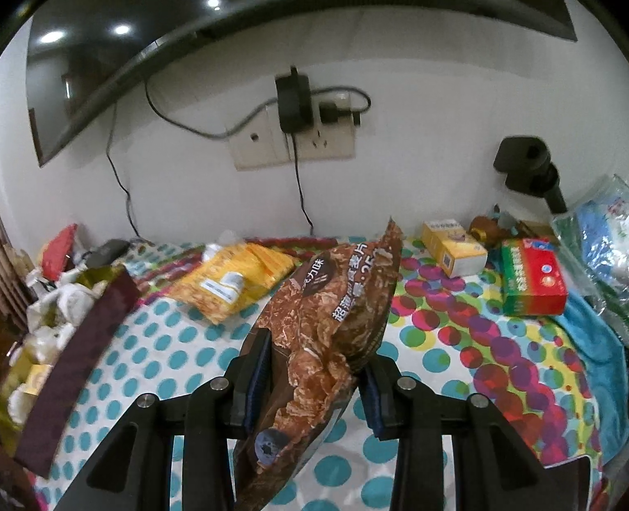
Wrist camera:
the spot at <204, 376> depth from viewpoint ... 19 cm
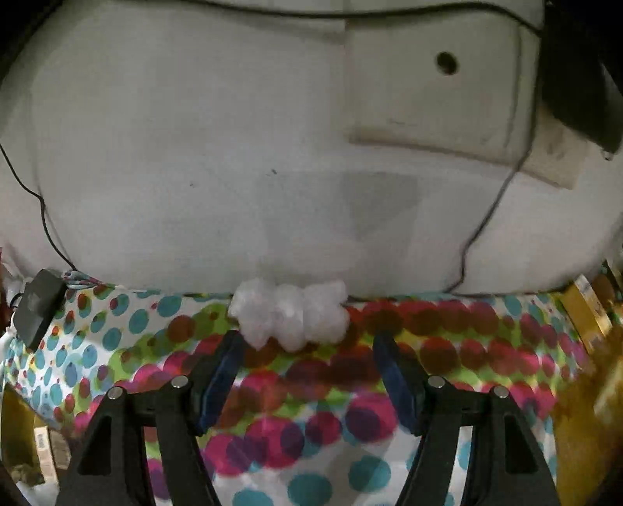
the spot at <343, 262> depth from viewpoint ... 15 cm
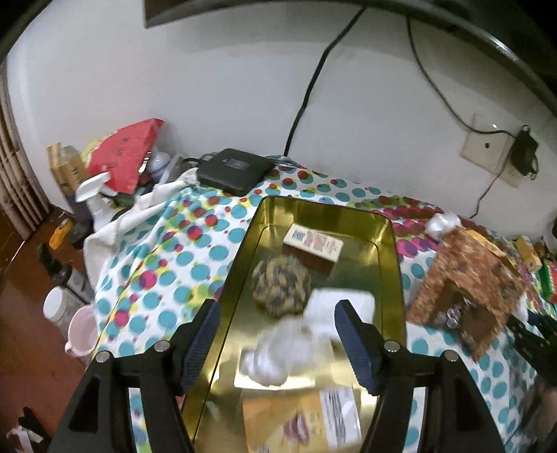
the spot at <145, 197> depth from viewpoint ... 31 cm
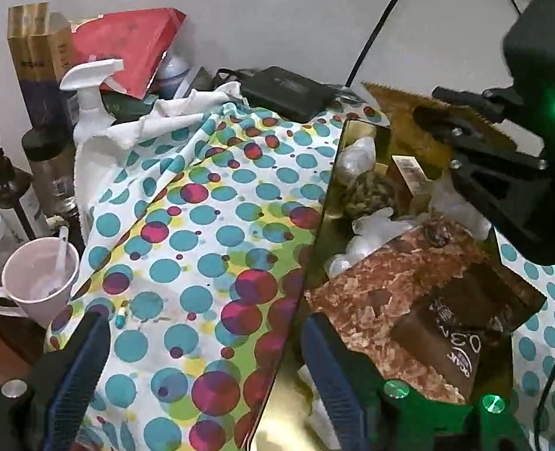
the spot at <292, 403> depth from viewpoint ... 21 cm
